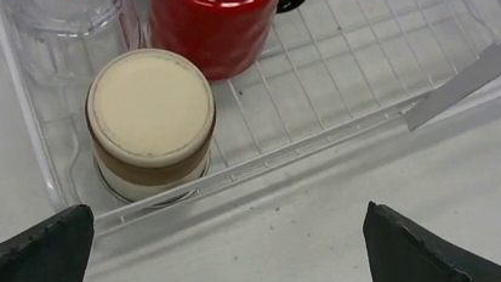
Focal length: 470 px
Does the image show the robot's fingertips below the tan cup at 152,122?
yes

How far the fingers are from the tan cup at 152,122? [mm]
~111 mm

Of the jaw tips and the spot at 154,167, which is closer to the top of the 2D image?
the spot at 154,167

